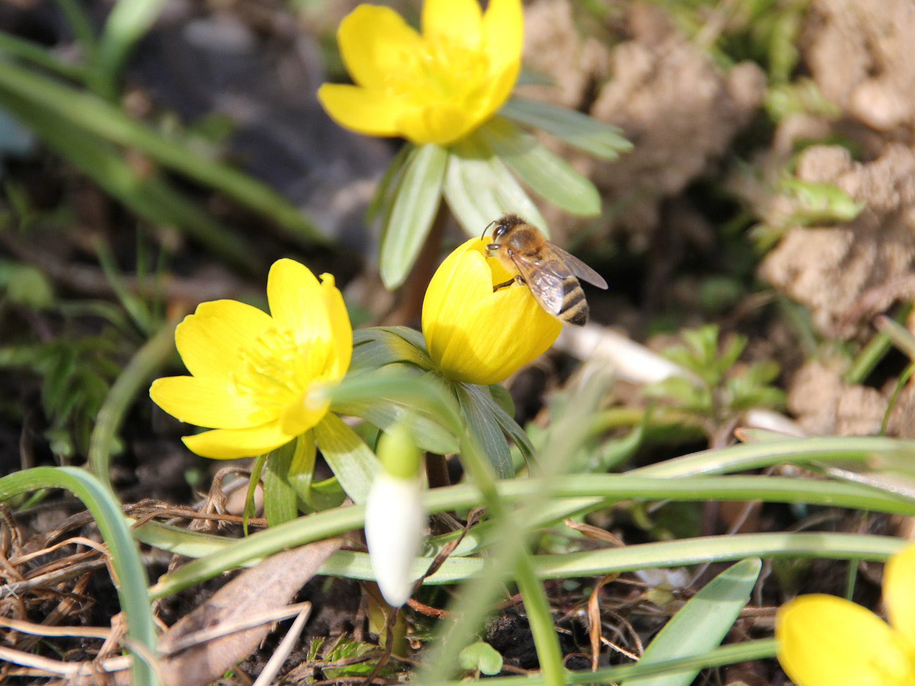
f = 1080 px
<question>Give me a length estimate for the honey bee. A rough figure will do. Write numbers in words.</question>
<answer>twelve millimetres</answer>
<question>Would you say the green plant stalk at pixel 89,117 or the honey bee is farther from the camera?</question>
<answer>the green plant stalk</answer>
